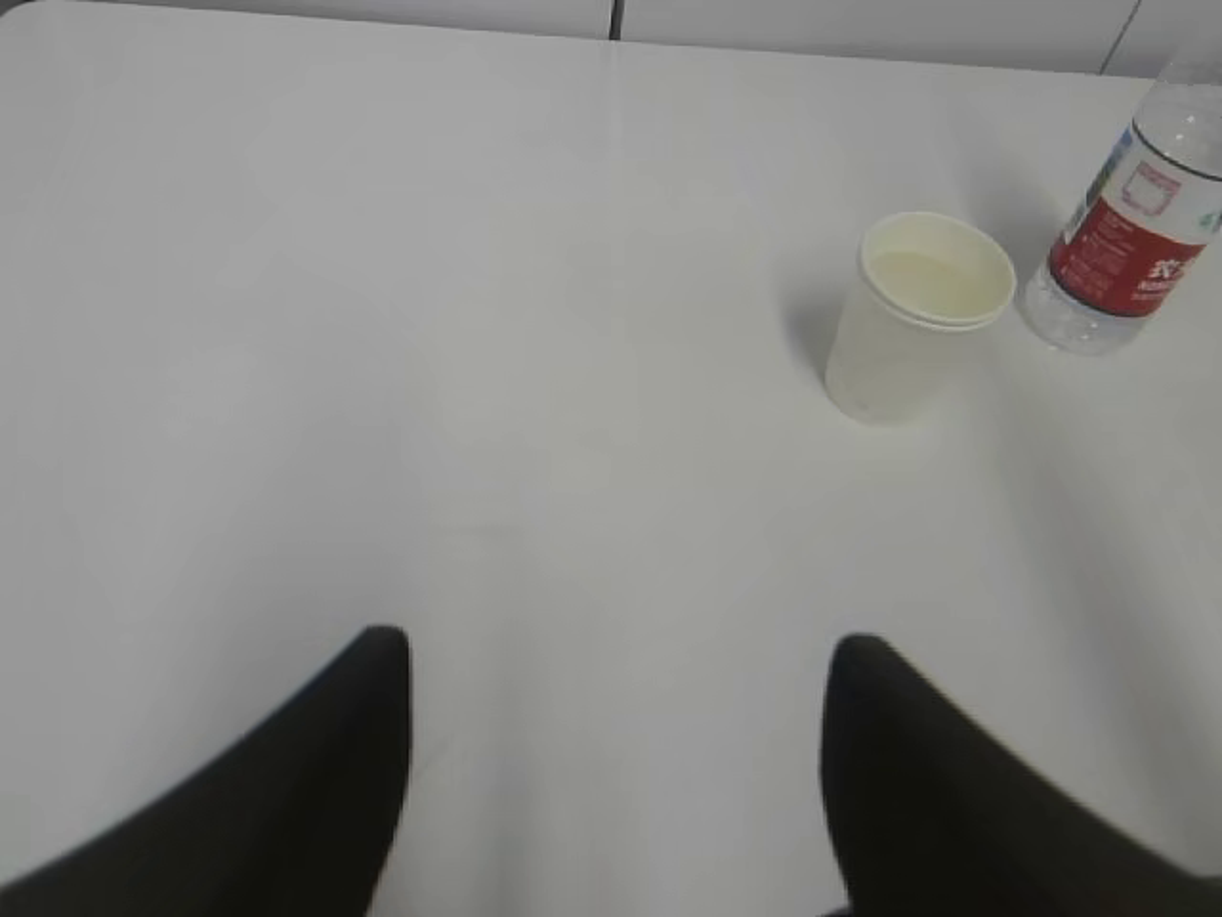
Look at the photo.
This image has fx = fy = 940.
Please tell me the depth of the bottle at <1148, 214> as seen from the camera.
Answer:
42.7cm
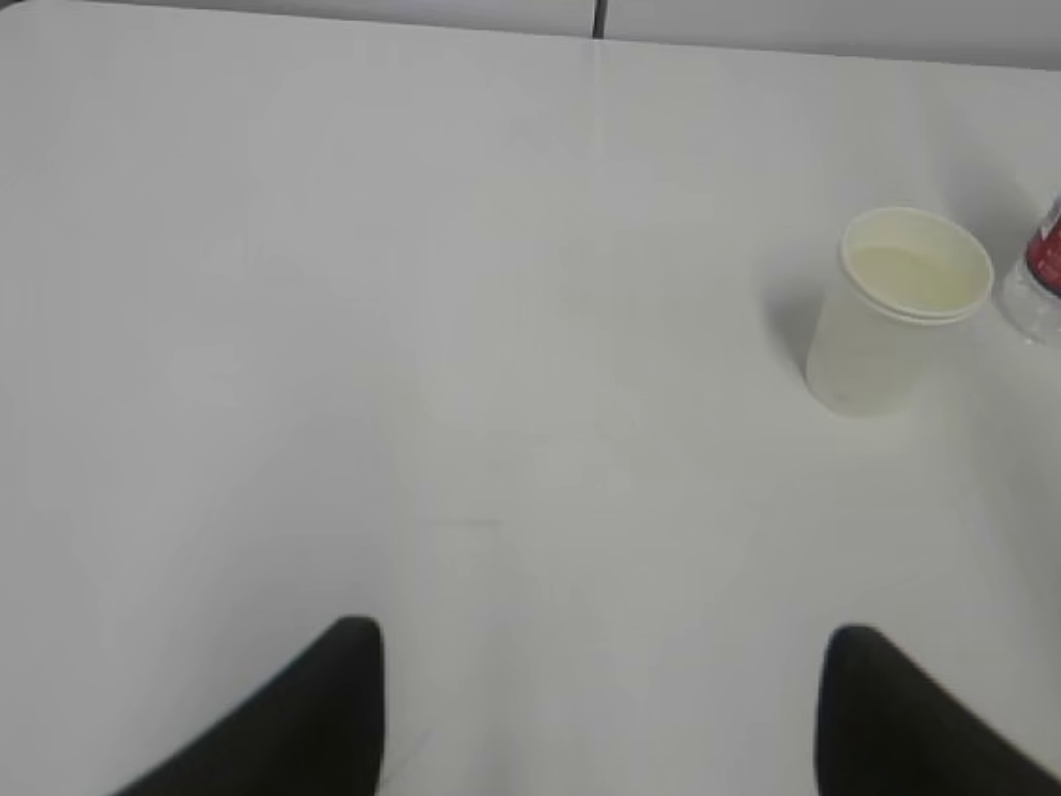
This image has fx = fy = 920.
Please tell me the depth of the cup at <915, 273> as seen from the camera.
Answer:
41.2cm
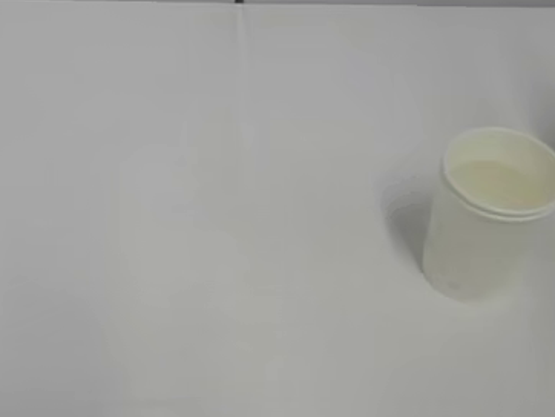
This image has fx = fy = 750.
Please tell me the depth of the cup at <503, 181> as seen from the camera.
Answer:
41.4cm
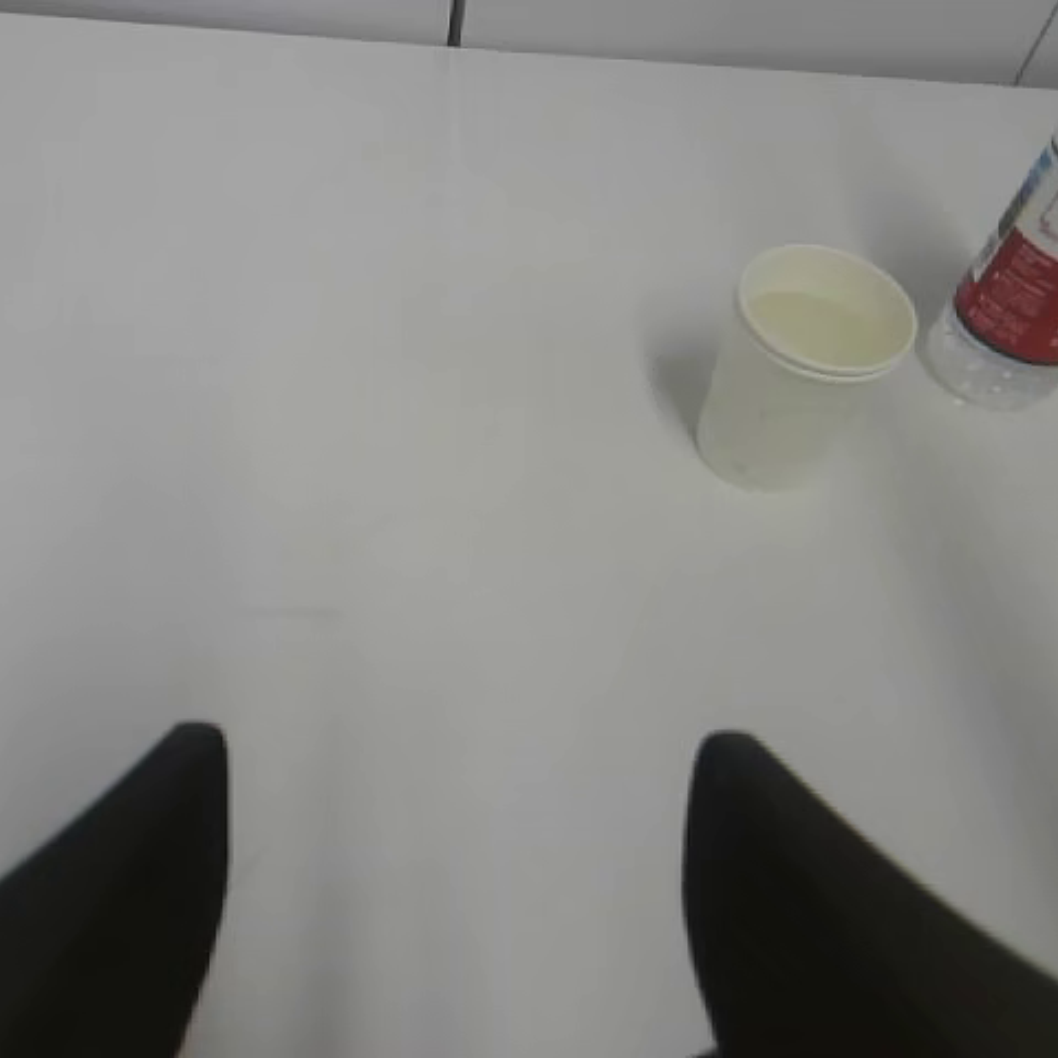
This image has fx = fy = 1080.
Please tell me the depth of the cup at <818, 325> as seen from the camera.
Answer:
41.3cm
